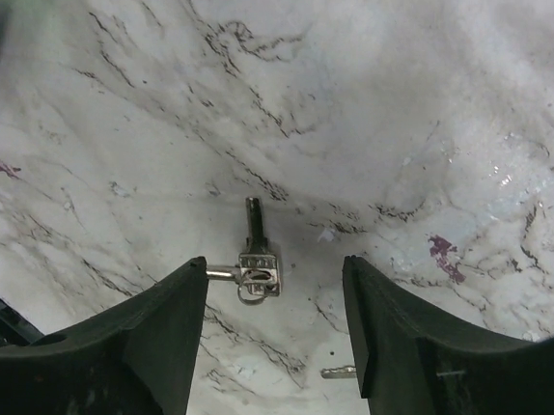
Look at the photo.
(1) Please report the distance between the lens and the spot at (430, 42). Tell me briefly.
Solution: The range from the camera to the spot at (430, 42) is 12.6 centimeters.
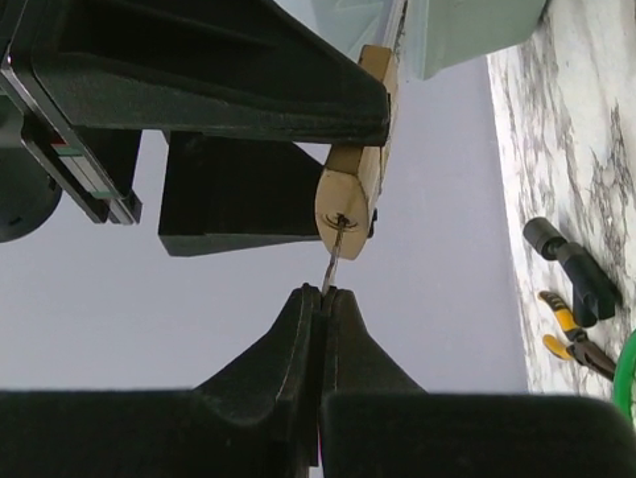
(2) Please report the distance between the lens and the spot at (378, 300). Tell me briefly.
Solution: The range from the camera to the spot at (378, 300) is 75.5 centimeters.
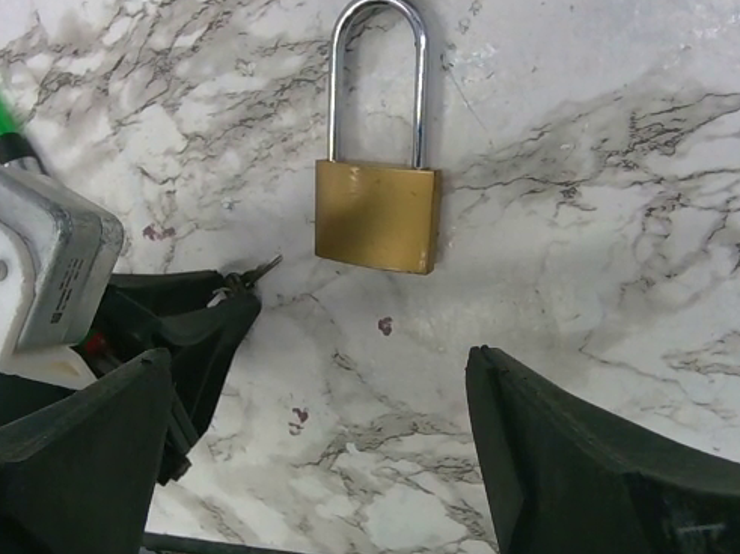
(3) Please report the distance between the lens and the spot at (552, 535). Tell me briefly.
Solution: The range from the camera to the spot at (552, 535) is 9.5 centimeters.
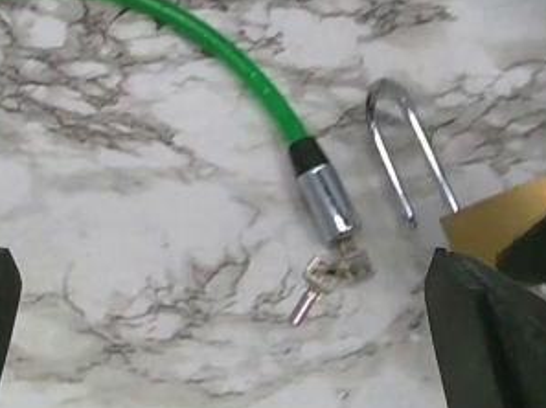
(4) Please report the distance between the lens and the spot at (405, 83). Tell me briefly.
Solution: The range from the camera to the spot at (405, 83) is 44.4 centimeters.
